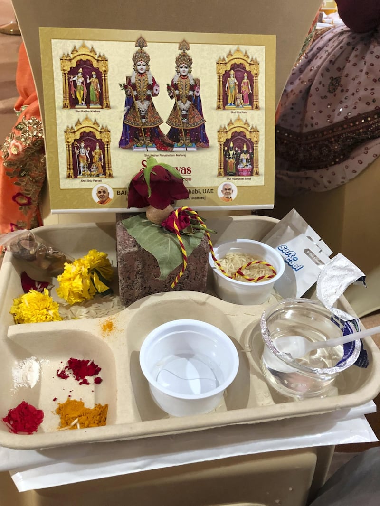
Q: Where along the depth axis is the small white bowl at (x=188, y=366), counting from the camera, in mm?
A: 388 millimeters
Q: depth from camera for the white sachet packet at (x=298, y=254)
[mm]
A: 442 millimeters
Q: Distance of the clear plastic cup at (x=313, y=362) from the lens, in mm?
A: 376 millimeters
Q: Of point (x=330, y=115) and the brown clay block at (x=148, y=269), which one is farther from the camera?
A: point (x=330, y=115)
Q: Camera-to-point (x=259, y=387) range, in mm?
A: 368 millimeters
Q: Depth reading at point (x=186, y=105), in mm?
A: 399 millimeters
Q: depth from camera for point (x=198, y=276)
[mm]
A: 413 millimeters
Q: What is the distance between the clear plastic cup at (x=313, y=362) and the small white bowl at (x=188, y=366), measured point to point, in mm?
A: 91 millimeters
